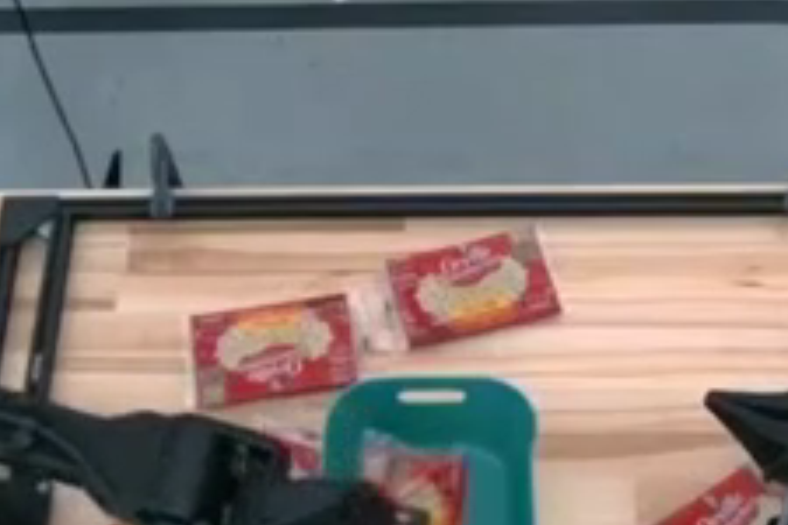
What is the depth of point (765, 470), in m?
0.854
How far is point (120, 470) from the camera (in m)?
0.671
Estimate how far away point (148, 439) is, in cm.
68.2
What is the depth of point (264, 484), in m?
0.714
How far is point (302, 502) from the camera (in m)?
0.696
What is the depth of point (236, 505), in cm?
70.6
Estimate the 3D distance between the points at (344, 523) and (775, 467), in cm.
33.5
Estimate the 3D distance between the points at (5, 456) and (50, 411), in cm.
3.8
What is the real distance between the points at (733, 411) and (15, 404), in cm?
50.1
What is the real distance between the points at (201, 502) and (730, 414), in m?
0.397
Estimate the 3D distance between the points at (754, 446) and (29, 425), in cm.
51.7
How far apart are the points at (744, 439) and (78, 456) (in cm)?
48.1
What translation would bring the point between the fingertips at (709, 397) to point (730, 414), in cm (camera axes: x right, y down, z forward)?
1.3, 1.3, -1.1
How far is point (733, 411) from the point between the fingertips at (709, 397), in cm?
2.3
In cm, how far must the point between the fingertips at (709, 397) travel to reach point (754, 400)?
3.4
